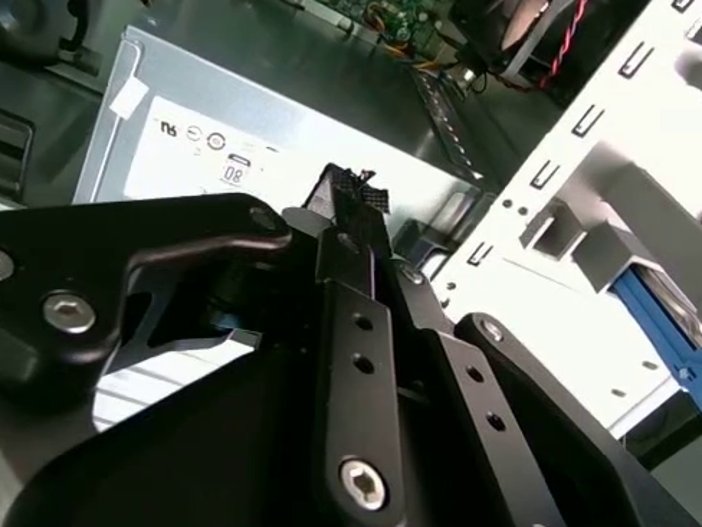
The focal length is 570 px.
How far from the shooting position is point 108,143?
7.76 inches

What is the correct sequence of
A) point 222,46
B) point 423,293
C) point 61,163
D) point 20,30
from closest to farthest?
point 423,293
point 222,46
point 61,163
point 20,30

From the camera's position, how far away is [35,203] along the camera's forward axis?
22.3cm

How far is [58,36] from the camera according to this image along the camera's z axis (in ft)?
1.022

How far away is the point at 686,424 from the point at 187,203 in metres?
2.161

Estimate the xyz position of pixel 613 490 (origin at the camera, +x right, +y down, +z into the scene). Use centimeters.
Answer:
(4.0, 3.5, 9.1)

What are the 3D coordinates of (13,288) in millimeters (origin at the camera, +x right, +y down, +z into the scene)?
(-42, 3, 68)

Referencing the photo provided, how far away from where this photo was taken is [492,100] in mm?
270

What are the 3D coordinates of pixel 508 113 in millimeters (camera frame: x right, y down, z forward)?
(69, -66, 251)

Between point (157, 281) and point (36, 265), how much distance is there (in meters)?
0.021

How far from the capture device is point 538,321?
0.481 m

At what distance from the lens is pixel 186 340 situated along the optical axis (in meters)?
0.104

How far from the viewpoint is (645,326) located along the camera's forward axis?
370mm

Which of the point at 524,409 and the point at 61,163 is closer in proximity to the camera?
the point at 524,409

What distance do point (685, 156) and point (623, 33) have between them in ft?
0.844

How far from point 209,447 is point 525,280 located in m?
0.415

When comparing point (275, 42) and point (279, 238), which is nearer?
point (279, 238)

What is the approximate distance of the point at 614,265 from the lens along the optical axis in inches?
15.64

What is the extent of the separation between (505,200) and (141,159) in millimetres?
132

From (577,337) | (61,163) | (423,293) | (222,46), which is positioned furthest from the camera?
(577,337)

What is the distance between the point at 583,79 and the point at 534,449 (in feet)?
0.431

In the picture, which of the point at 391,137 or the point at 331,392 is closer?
the point at 331,392

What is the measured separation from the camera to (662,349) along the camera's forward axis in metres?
0.352
